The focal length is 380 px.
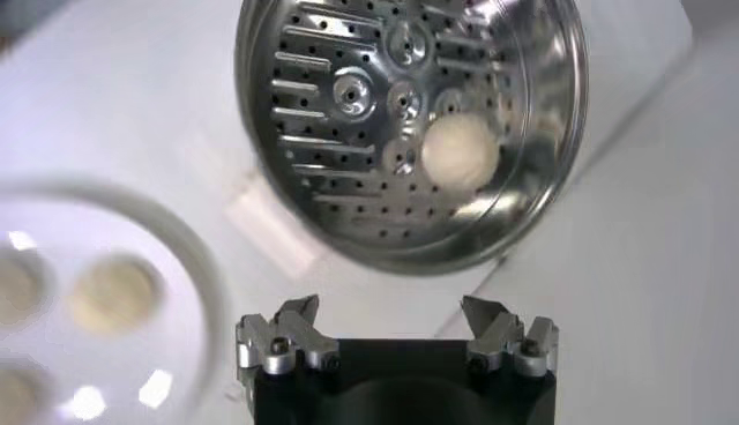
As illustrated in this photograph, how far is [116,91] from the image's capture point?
41.5 centimetres

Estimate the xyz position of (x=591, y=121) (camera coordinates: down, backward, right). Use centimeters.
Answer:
(-15.0, -60.9, 35.4)

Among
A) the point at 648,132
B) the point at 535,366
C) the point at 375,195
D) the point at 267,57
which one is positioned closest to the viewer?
the point at 535,366

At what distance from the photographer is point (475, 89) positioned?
37.8 centimetres

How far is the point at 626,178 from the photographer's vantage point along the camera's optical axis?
0.634 m

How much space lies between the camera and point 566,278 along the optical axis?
621 mm

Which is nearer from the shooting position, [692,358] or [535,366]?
[535,366]

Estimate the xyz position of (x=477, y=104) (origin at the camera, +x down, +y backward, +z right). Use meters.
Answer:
(-0.111, -0.381, 0.105)

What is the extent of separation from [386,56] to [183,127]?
25.4cm

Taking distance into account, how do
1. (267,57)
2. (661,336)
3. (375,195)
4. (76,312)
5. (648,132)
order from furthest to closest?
(661,336)
(648,132)
(76,312)
(375,195)
(267,57)

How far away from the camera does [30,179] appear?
0.400 m

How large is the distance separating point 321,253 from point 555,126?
0.788 ft

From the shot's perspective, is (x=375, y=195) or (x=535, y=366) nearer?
(x=535, y=366)

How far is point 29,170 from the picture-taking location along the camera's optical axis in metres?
0.400

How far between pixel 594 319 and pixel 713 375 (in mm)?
350

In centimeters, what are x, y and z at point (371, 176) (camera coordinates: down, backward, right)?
(-3.6, -36.1, -0.2)

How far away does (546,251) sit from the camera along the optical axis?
60.3 cm

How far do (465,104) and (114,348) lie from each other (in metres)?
0.481

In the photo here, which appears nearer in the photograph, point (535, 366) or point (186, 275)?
point (535, 366)

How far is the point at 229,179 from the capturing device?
45.6cm

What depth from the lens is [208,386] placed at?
476 millimetres

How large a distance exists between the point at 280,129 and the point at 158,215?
21.4cm

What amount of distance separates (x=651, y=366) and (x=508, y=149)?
602 mm
